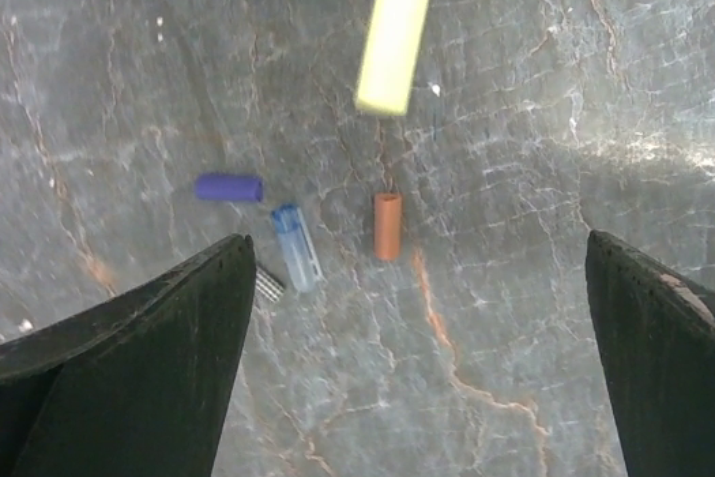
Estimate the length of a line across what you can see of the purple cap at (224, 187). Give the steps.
Real size ~ 3.3 cm
Opposite edges: (194, 187), (262, 187)
Apparent size = 262 - 194 = 68 px
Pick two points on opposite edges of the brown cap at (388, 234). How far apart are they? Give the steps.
Real size ~ 3.1 cm
Opposite edges: (388, 194), (388, 259)
Apparent size = 259 - 194 = 65 px
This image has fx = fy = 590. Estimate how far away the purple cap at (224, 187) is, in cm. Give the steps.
Depth = focal length * real size / apparent size = 590 * 3.3 / 68 = 28.6 cm
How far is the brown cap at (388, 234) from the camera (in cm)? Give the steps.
Depth = focal length * real size / apparent size = 590 * 3.1 / 65 = 28.1 cm
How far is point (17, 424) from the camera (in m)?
0.062
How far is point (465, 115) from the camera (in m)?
0.273
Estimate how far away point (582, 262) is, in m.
0.286
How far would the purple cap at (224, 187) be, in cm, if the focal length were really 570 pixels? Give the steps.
Depth = focal length * real size / apparent size = 570 * 3.3 / 68 = 27.7 cm
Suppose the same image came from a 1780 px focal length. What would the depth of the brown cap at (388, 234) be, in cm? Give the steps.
Depth = focal length * real size / apparent size = 1780 * 3.1 / 65 = 84.9 cm
